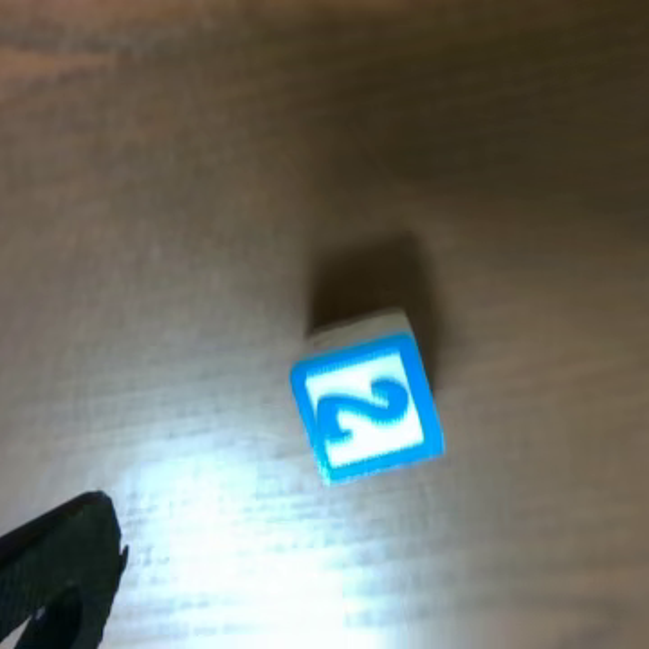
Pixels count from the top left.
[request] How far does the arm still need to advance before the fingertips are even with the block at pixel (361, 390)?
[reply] Close to 4.2 cm.
